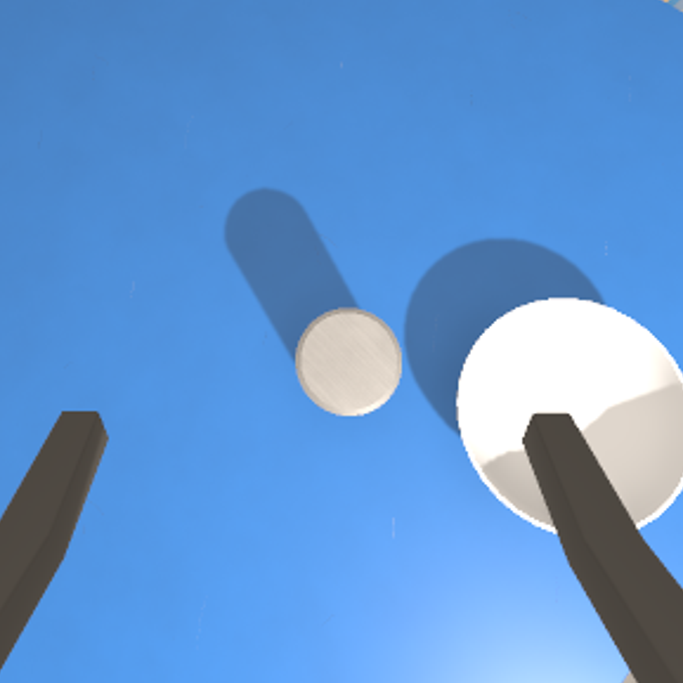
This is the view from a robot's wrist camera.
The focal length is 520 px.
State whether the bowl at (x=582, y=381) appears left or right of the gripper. right
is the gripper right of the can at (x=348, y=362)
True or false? false
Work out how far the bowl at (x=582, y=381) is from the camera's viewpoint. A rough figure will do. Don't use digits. forty-four centimetres
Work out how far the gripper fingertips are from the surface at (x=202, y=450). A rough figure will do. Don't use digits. thirty-eight centimetres
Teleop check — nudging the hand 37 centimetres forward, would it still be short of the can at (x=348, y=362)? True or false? false
